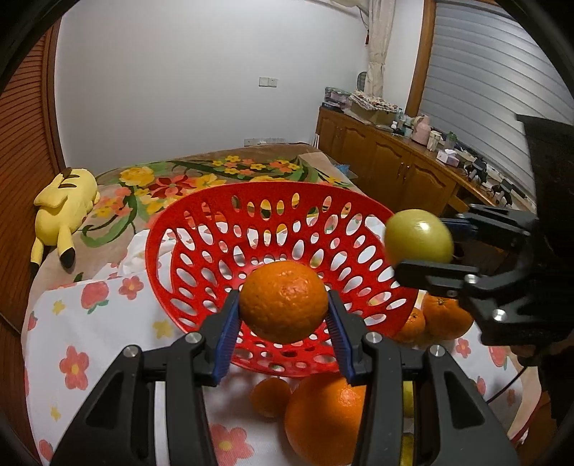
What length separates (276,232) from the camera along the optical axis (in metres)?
0.31

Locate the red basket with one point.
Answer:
(201, 229)

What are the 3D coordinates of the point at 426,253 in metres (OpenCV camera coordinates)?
(0.085, 0.009, 0.114)

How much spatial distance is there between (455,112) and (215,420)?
207.8cm

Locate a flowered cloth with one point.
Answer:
(75,344)

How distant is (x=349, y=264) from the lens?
0.26m

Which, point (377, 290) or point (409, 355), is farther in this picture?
point (377, 290)

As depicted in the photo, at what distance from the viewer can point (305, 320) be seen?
9.4 cm

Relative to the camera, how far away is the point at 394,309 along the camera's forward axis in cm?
16.7

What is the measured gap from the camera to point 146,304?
0.698 feet

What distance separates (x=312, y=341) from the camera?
0.19 metres

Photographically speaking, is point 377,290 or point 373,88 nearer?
point 377,290

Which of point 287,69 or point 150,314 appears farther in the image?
point 287,69

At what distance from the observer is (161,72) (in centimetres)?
116.3

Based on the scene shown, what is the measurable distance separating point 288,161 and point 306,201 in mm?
1036

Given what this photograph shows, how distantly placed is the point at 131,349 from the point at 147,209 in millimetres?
887

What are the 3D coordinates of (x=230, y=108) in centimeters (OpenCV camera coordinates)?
(-48.8, -114.1, 166.3)

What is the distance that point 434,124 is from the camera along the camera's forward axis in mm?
1356

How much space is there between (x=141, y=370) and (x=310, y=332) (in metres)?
0.08
